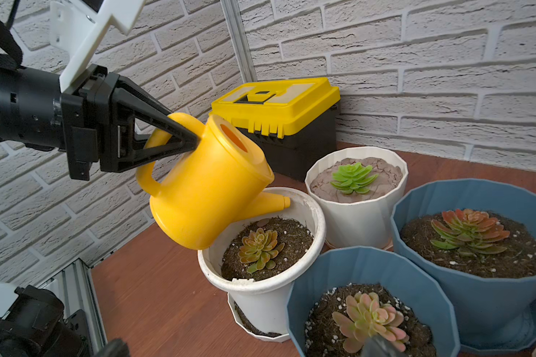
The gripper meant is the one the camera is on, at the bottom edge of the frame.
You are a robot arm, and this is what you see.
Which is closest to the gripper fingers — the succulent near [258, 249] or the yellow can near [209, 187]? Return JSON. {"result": "yellow can"}
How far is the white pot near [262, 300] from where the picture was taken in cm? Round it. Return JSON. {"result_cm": 29}
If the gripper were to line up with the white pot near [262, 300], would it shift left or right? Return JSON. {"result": "right"}
